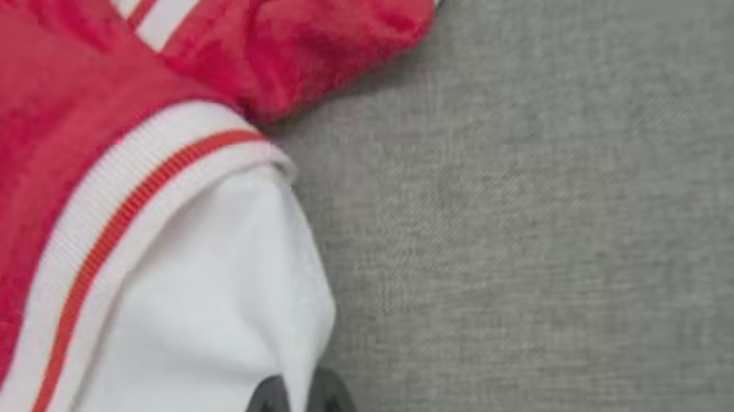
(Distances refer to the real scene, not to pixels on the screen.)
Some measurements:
A straight line from the spot at pixel (555, 216) to the spot at pixel (592, 34) would be 0.040 metres long.
The spot at pixel (463, 233) has a depth from the camera of 0.126 metres.
The depth of the spot at pixel (693, 123) is 0.127 metres.
The distance between the lens and the spot at pixel (592, 34) is 0.140 metres.
Of the spot at pixel (633, 49) and the spot at pixel (589, 394), the lower depth value goes to the spot at pixel (589, 394).
